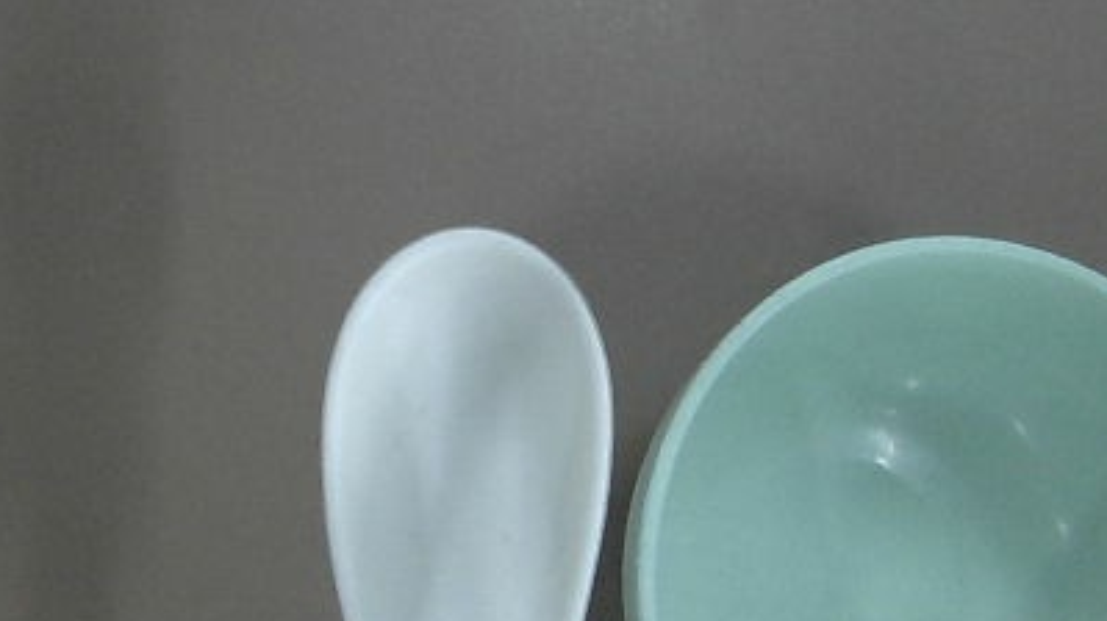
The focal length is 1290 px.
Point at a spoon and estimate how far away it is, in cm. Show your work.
Location: (470, 422)
Edge pixels: (337, 576), (592, 576)
Size in the image = 592 - 337 = 255 px
Real size ≈ 3.4 cm
Distance = focal length × real size / size in the image = 1290 × 3.4 / 255 = 17.2 cm
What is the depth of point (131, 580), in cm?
26.7
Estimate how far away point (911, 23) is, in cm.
31.9
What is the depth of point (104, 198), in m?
0.282
